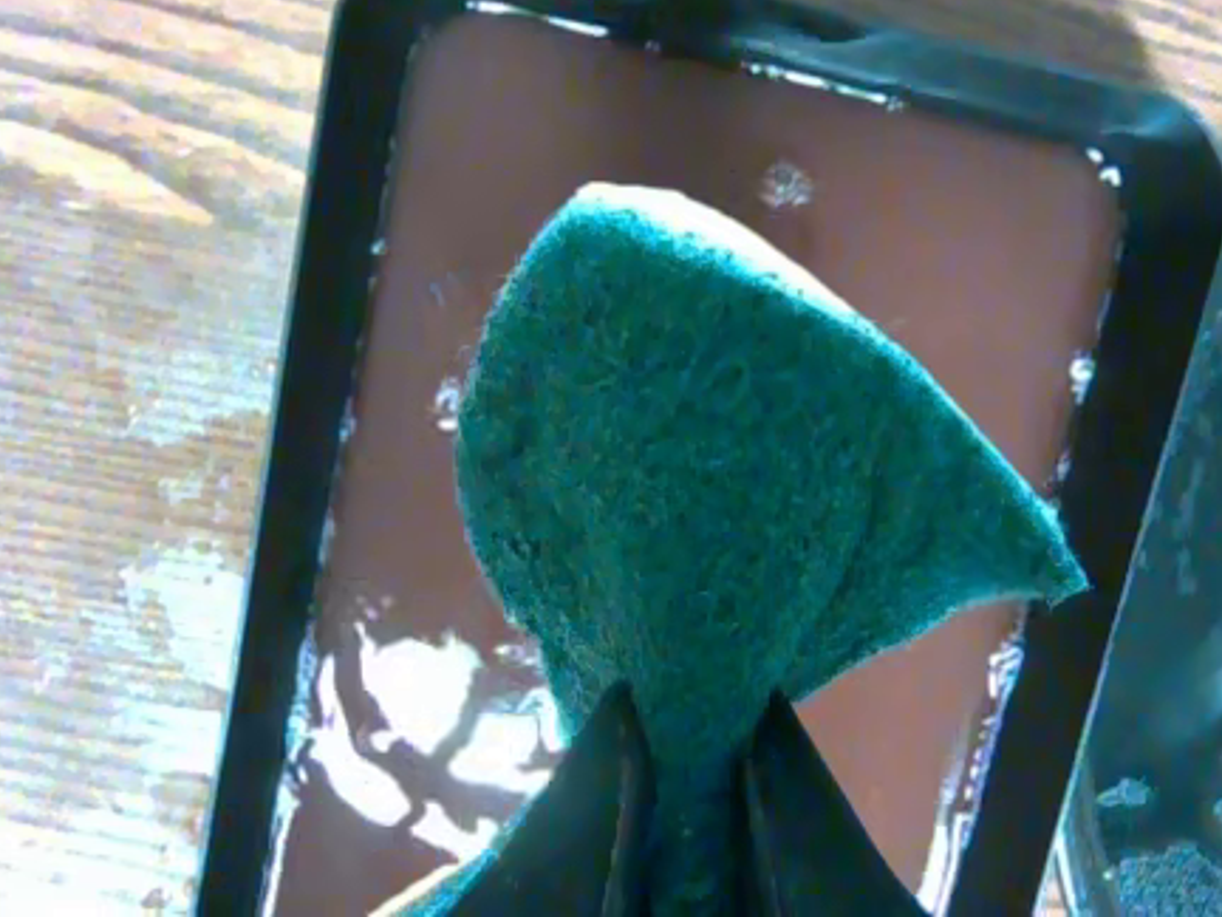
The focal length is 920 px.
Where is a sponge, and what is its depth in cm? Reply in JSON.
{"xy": [745, 505], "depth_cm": 8.4}
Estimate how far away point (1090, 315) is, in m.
0.231
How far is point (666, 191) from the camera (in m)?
0.222
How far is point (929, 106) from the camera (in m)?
0.221
